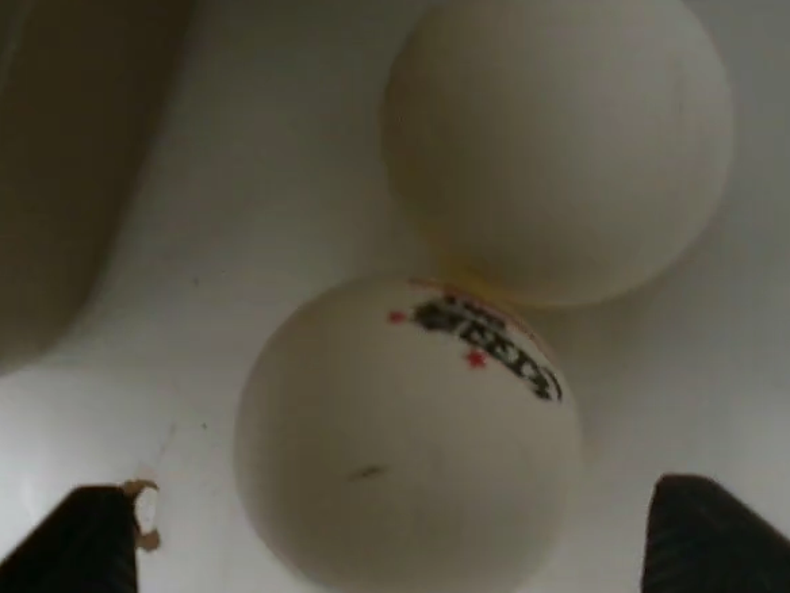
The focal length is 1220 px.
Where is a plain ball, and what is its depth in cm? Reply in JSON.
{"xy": [556, 115], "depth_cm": 13.1}
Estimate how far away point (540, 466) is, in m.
0.128
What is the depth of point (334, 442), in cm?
12.7
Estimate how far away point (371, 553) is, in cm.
12.5
